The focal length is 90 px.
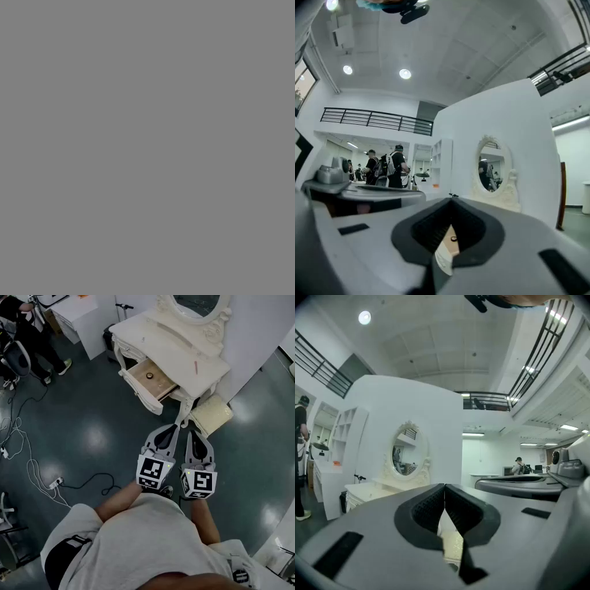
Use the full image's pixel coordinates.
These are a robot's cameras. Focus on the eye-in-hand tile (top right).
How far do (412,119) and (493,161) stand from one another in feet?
12.837

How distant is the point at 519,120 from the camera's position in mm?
675

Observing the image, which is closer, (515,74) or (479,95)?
(479,95)

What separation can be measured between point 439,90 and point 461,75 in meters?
1.426

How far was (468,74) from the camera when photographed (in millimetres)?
3728

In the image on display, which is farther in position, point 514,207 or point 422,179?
point 422,179

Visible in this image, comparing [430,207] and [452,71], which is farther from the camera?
[452,71]

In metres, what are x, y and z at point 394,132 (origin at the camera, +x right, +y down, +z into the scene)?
(-1.888, -0.599, 3.545)

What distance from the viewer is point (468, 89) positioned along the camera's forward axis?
14.657 feet

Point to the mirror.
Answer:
(492, 170)

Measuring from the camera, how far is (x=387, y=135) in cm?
342.0

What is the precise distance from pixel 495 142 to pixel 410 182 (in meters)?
2.980

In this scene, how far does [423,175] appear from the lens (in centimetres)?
301.9

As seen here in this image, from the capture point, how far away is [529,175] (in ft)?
1.737

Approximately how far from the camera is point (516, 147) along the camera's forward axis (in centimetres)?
68.3

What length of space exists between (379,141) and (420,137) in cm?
170.6

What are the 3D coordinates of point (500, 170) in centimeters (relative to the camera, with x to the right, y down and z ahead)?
(57.2, 23.1, 80.9)

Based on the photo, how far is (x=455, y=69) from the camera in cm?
354.7
